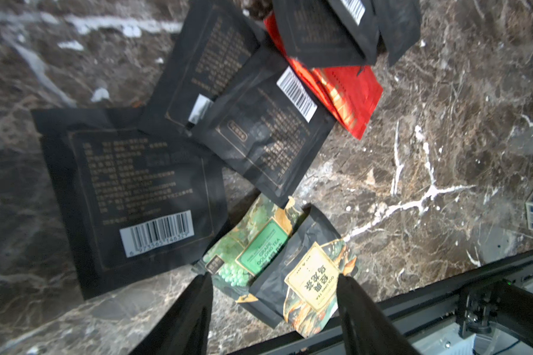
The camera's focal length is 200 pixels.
Q1. Quick question: the yellow tea bag seen at 311,283 or the red tea bag seen at 341,95, which is closer to the gripper's fingertips?
A1. The yellow tea bag.

Q2. As pictured, are the gripper fingers to the right or the left of the green tea bag seen at 246,255?
A2. Right.

Q3. If the red tea bag seen at 341,95 were slid to the green tea bag seen at 246,255, which way would it move in the image, down or up?
A3. Down.

